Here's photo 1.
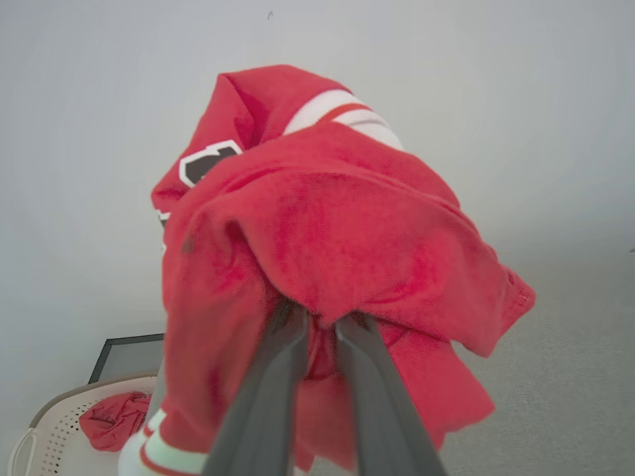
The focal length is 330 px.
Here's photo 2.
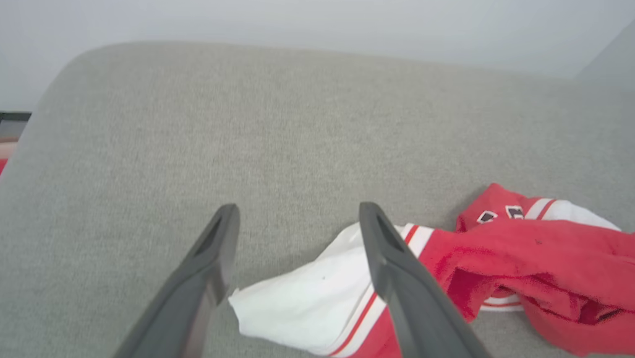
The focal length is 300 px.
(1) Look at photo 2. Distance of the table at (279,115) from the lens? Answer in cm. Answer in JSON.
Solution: {"result_cm": 32.2}
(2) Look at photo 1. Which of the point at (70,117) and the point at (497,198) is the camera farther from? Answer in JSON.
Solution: {"result": "point at (497,198)"}
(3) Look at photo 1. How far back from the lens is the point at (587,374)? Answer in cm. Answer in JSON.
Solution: {"result_cm": 36.0}
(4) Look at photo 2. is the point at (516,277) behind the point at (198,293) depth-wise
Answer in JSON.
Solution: {"result": true}
